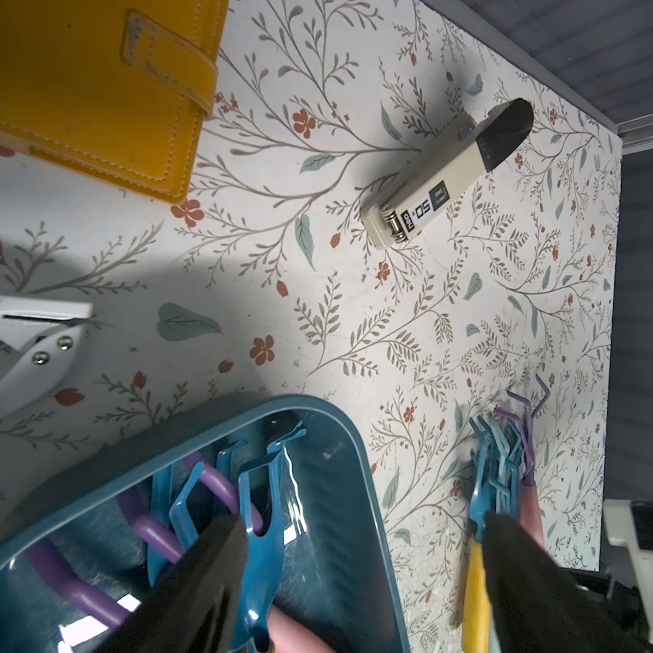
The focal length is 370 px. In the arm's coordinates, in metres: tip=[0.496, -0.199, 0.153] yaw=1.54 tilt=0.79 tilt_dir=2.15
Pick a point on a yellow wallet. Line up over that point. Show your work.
Yellow wallet: pixel (85, 80)
Where the gripper would land: (202, 418)
Gap right in the image ~ -0.047 m
Gap up in the image ~ 0.138 m
Image right, in the arm's axes = (cos(yaw), sin(yaw)) = (cos(1.54), sin(1.54)) = (0.031, 1.000)
Image up, in the arm's axes = (-sin(yaw), cos(yaw)) = (-1.000, 0.031)
Move = gap right * image right + gap up * image up = -0.047 * (0.031, 1.000) + 0.138 * (-1.000, 0.031) = (-0.139, -0.043) m
Goal = tip + move = (0.496, -0.199) + (-0.139, -0.043) = (0.357, -0.242) m
Distance to move = sqrt((-0.139)**2 + (-0.043)**2) = 0.145 m
Lined up already (within 0.02 m)? 0.145 >= 0.02, so no
